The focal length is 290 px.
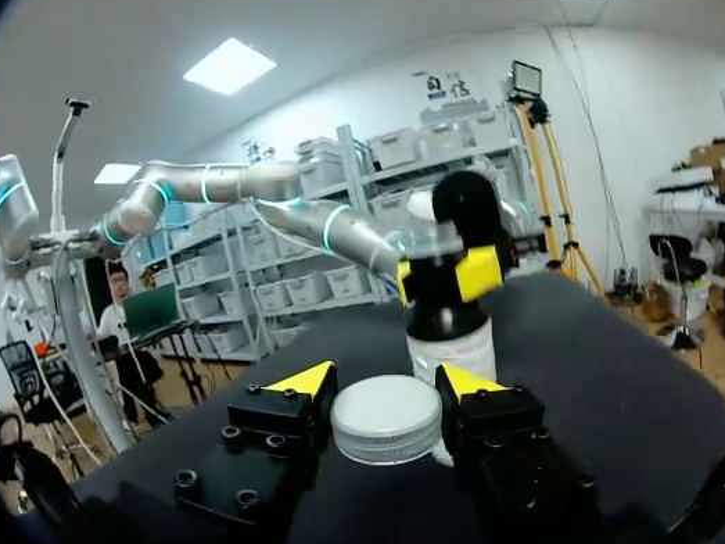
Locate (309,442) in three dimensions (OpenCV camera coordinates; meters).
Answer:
(-0.017, 0.050, 0.076)

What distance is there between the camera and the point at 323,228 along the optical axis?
0.58 metres

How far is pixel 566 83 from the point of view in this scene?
163.0 cm

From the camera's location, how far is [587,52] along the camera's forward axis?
1444 mm

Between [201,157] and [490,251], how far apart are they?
398.9 cm

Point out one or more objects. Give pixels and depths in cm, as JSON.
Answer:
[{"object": "cap", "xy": [387, 419], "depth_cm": 8.2}]

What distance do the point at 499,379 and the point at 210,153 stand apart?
12.651 feet

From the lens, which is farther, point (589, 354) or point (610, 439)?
point (589, 354)

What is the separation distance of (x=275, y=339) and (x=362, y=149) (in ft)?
5.82

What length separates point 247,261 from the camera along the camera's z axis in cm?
249.8

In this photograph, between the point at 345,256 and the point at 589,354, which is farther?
the point at 345,256

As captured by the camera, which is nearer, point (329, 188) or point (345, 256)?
point (345, 256)

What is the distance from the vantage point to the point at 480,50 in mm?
1862

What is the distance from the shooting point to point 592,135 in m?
1.64

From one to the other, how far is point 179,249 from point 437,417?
3426 millimetres

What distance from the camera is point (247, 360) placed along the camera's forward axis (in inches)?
103.45

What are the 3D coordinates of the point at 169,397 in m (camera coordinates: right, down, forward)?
(-1.880, 1.205, 2.174)

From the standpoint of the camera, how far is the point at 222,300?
2636mm
